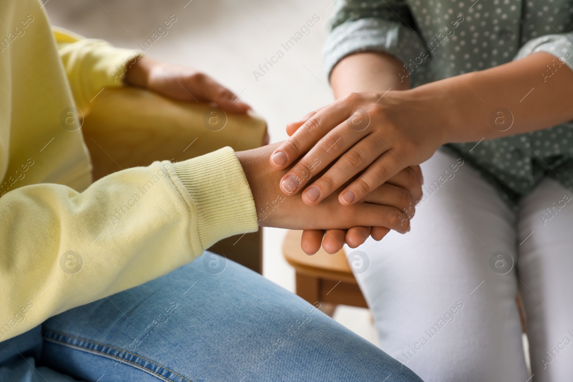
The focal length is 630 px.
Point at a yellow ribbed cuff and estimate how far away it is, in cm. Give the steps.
Pixel: (217, 195)
Endpoints: (203, 155), (232, 234)
Size in pixels = sqrt((232 - 203)**2 + (234 - 155)**2) = 84 px
Physical size ~ 8.0 cm
Depth = focal length * physical size / size in pixels = 630 * 8.0 / 84 = 60.0 cm
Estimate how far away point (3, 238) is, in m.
0.538
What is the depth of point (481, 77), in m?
0.672
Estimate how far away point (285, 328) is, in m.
0.585
